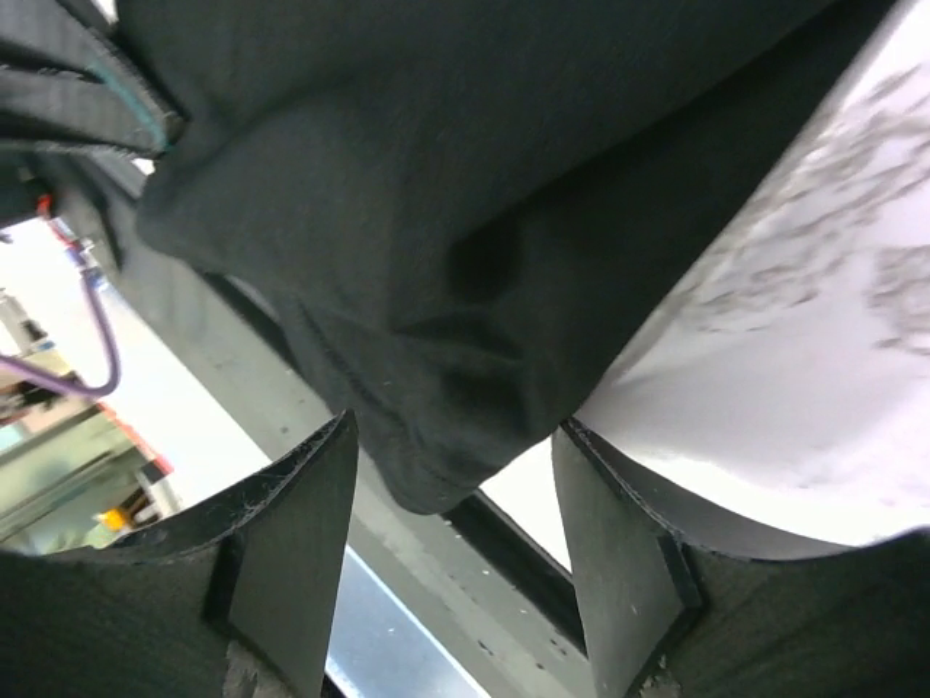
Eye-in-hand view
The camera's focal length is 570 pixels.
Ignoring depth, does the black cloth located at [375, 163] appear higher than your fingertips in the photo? yes
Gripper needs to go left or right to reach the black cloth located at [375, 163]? left
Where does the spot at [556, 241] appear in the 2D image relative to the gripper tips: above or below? above
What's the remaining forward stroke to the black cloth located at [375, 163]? 2.9 centimetres
